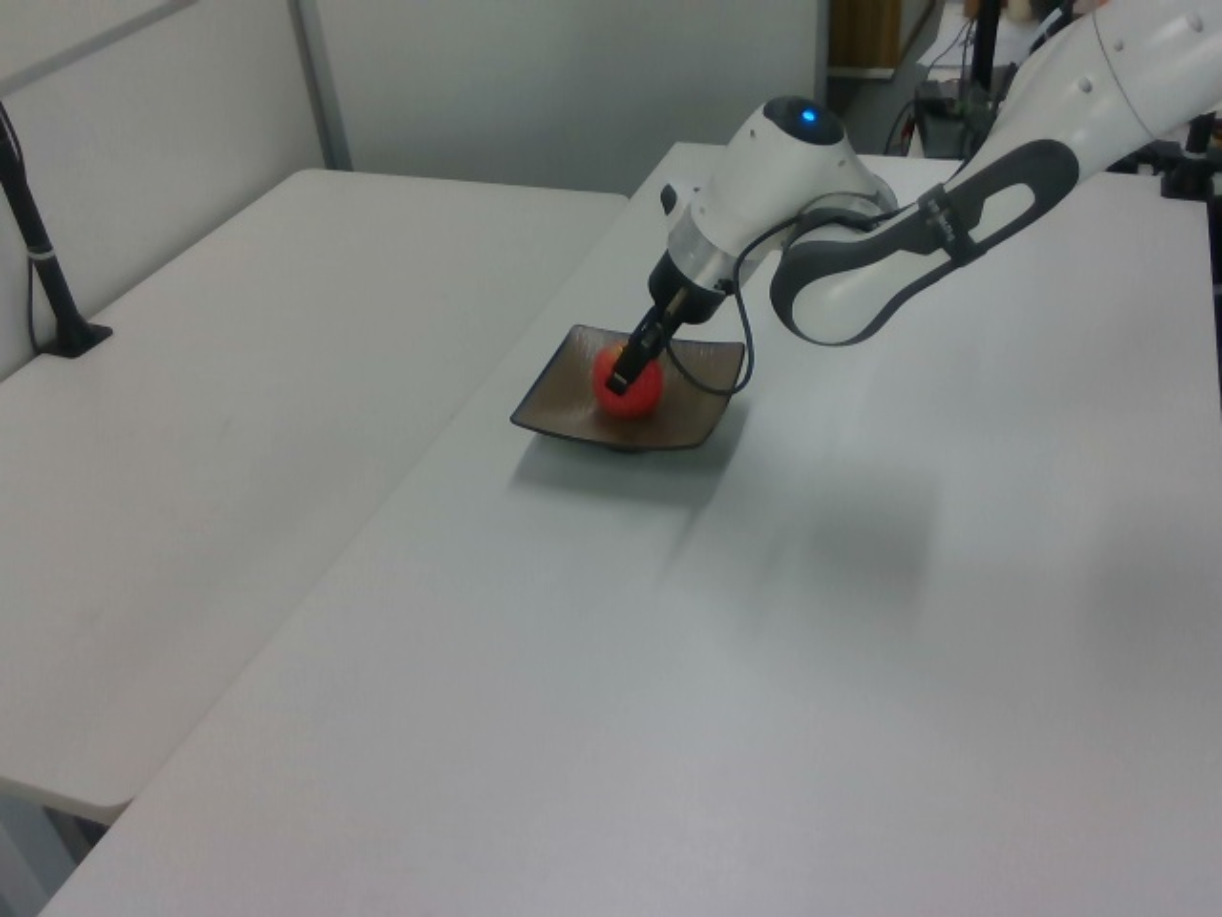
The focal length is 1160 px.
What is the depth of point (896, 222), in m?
0.933
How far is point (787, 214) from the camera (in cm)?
102.0
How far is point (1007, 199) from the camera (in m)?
0.892
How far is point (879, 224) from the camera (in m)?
0.996
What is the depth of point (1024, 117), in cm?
88.4
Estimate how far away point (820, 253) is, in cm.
95.6
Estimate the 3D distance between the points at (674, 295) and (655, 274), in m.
0.032
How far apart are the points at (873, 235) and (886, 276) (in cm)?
3.4
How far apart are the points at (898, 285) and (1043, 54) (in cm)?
20.4
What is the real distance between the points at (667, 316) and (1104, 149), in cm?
41.4
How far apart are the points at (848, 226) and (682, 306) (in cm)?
19.6
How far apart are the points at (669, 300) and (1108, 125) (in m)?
0.412
